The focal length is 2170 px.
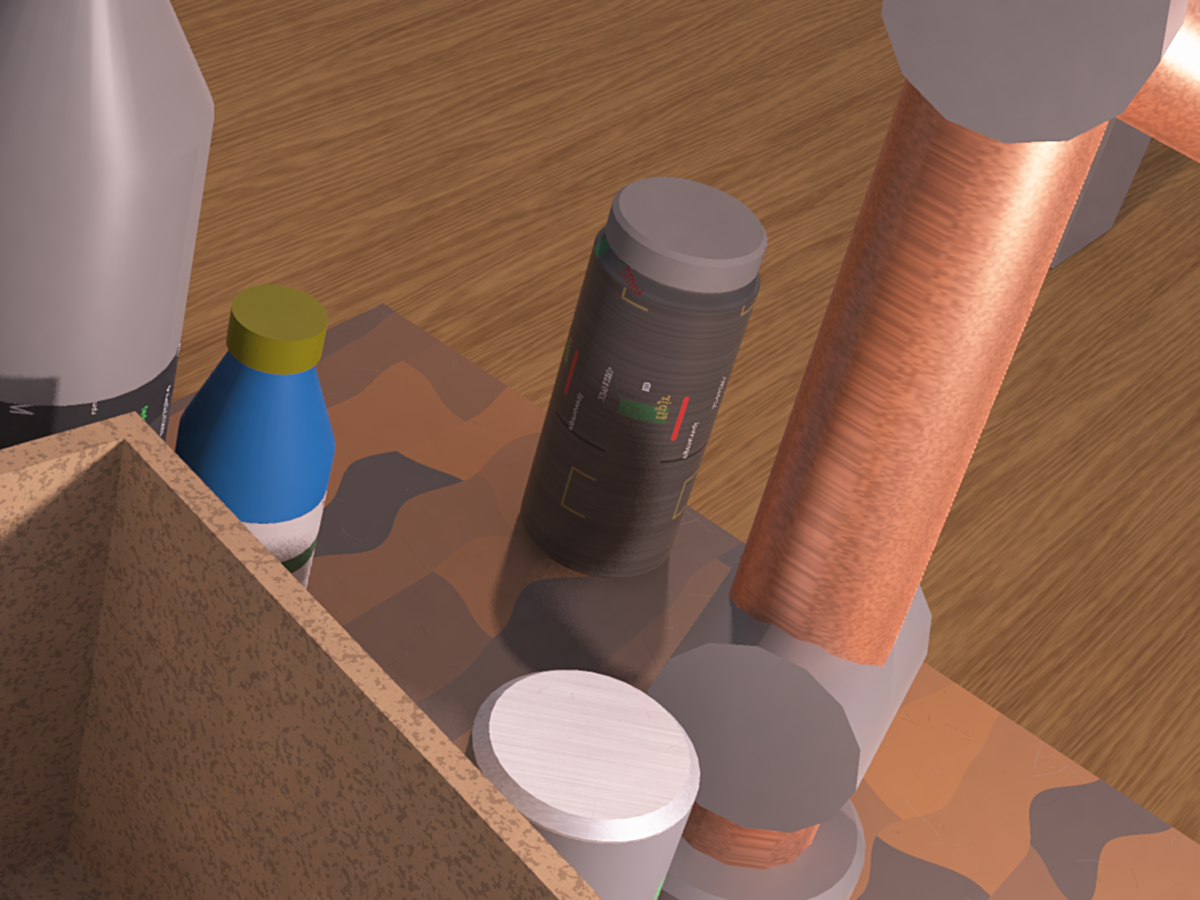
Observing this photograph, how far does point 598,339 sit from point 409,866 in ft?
0.99

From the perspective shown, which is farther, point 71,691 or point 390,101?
point 390,101

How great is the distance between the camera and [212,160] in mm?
2599

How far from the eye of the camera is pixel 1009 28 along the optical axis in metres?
0.52

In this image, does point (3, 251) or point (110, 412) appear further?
point (110, 412)

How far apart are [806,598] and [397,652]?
8.32 inches

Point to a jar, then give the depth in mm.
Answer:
[642, 375], 798 mm

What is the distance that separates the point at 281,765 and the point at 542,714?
0.08 meters

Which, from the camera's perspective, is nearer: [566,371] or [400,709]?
[400,709]

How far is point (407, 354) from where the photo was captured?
0.95 metres

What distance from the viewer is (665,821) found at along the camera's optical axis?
0.60 m

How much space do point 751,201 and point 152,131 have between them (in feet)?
7.50

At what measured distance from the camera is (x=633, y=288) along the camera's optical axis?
782 mm

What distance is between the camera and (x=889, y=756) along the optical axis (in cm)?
82.0

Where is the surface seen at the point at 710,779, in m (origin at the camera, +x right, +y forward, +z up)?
(0.034, 0.677, -0.103)

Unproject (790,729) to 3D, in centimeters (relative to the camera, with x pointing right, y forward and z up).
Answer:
(5.7, 65.4, -8.4)

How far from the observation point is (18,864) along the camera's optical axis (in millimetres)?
675

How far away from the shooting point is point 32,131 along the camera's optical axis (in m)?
0.57
